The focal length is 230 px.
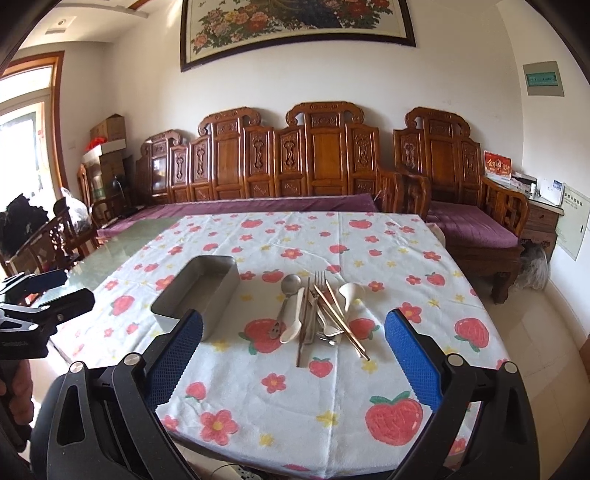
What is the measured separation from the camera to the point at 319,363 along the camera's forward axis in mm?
312

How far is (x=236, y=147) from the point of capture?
150.1cm

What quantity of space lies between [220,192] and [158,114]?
103.3cm

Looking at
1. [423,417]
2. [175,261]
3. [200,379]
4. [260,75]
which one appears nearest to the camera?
[423,417]

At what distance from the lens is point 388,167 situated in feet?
4.54

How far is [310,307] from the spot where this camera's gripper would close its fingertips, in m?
0.31

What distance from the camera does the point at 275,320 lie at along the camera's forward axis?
0.40m

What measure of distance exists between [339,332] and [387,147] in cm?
141.9

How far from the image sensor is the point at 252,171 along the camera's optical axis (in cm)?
152.6

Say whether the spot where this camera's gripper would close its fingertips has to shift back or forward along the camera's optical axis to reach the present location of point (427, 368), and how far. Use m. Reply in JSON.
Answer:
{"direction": "back", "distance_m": 0.063}

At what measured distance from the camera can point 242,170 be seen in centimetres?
153.5

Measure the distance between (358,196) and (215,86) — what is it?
1378 millimetres

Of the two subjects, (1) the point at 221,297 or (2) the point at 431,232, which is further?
(2) the point at 431,232

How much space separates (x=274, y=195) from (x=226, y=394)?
140.0 centimetres

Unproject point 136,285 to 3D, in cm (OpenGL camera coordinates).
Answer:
(-43.6, -10.1, -51.4)

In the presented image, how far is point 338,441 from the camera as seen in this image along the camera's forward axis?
0.20 m

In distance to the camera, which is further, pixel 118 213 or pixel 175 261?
pixel 118 213

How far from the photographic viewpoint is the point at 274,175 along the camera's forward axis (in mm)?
1497

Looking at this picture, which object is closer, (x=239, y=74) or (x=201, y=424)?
(x=201, y=424)

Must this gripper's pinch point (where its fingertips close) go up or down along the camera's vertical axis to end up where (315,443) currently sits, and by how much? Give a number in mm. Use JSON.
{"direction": "down", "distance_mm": 199}

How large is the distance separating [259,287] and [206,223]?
503 millimetres

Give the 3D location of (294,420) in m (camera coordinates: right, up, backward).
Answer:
(0.001, -0.220, -0.233)

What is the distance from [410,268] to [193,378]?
51.6 cm

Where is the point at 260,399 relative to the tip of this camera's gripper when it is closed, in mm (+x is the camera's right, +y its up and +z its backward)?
(-47, -170, -133)

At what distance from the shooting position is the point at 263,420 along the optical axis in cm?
23.3

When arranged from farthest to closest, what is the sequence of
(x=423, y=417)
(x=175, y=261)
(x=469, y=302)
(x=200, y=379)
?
(x=175, y=261)
(x=469, y=302)
(x=200, y=379)
(x=423, y=417)

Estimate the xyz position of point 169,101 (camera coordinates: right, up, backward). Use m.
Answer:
(-1.083, 1.284, -1.446)
